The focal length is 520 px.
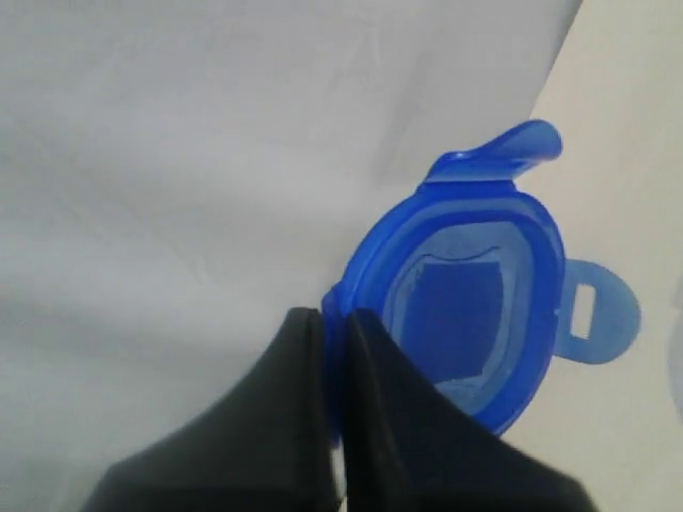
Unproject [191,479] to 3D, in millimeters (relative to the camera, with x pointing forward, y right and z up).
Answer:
(53, -15, -25)

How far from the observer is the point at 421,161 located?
500 mm

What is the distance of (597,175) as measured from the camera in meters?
0.41

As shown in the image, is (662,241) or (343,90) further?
(343,90)

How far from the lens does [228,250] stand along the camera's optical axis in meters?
0.48

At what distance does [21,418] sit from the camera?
48.7 cm

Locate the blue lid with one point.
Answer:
(470, 309)

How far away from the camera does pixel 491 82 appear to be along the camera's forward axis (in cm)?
49.2

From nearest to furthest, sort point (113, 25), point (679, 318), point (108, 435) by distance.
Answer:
1. point (679, 318)
2. point (113, 25)
3. point (108, 435)

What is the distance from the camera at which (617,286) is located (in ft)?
1.16

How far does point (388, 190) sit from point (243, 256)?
0.494 feet

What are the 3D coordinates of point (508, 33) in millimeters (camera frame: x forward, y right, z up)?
(483, 154, 181)

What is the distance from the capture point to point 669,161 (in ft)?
1.16

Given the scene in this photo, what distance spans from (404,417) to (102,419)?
1.690 ft

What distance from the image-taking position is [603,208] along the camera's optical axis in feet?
1.29

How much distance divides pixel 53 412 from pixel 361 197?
1.142 feet

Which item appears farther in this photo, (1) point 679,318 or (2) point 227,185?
(2) point 227,185

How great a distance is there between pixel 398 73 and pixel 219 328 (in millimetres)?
290
